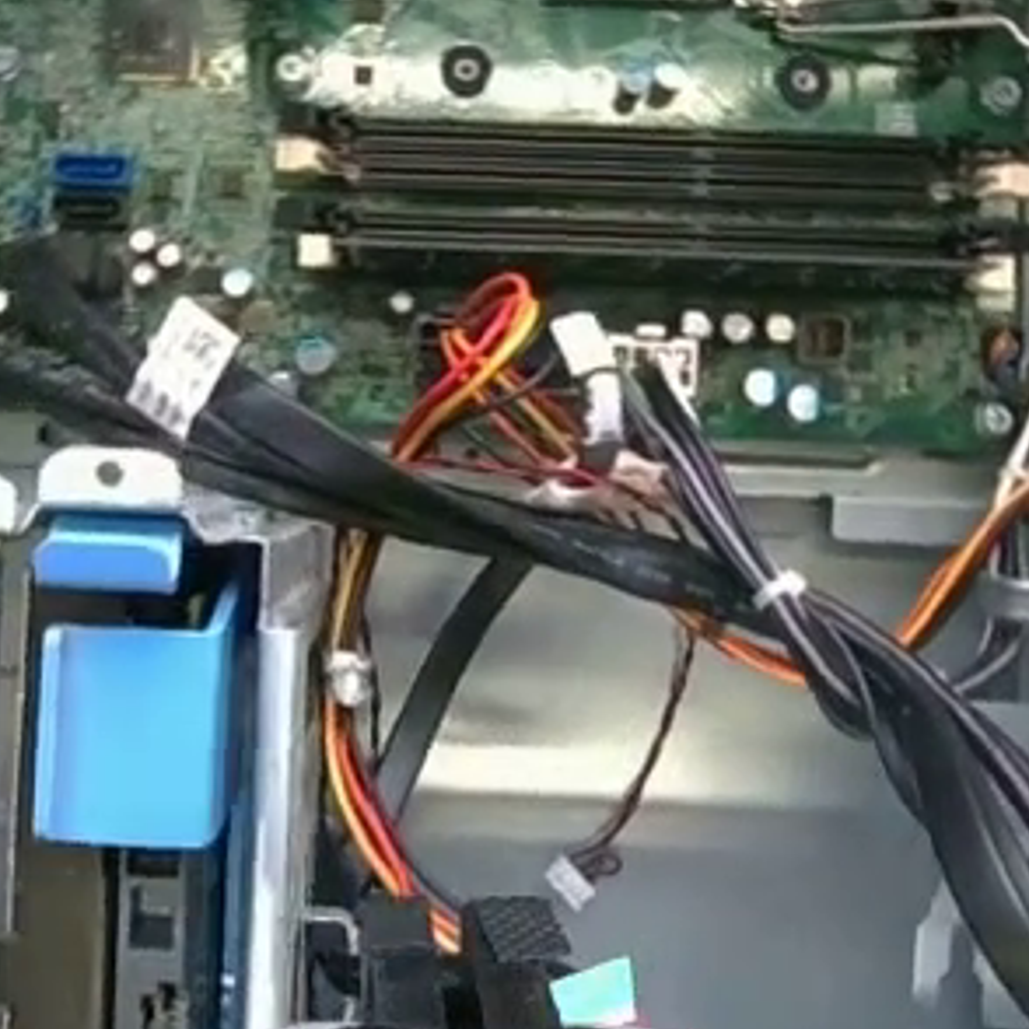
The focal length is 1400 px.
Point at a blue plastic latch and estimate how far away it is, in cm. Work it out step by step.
Position in the image: (134, 701)
Edges: (132, 844), (138, 627)
Span in pixels = sqrt((138 - 132)^2 + (844 - 627)^2) = 217 px
Physical span ≈ 2.6 cm
Depth = focal length * physical span / span in pixels = 1400 * 2.6 / 217 = 16.8 cm
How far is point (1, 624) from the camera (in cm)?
17.7
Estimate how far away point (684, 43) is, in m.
0.309
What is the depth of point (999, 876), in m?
0.202
